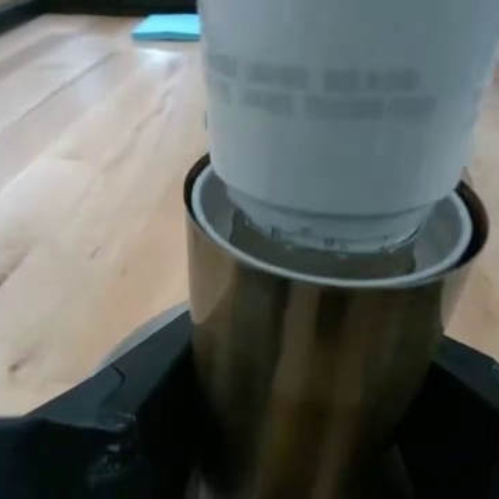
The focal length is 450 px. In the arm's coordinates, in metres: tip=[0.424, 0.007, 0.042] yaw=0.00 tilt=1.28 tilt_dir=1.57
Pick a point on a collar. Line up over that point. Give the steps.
Collar: at (326, 374)
Spot straight below the gripper: (288, 414)
Error right in the image ≈ 0.000 m
Error up in the image ≈ -0.038 m, ignoring height (the point only appears above the landing spot because of the viewpoint)
Image right, in the arm's axes = (cos(yaw), sin(yaw)) = (cos(0.00), sin(0.00)) = (1.000, 0.000)
Image up, in the arm's axes = (-sin(yaw), cos(yaw)) = (0.000, 1.000)
Move = error right × image right + error up × image up = 0.000 × (1.000, 0.000) + (-0.038) × (0.000, 1.000) = (0.000, -0.038) m
Target = tip + move = (0.424, 0.007) + (0.000, -0.038) = (0.424, -0.031) m
Distance to move = √(0.000² + (-0.038)²) = 0.038 m
Lined up before the move (within 0.02 m)? 0.038 ≥ 0.02, so no
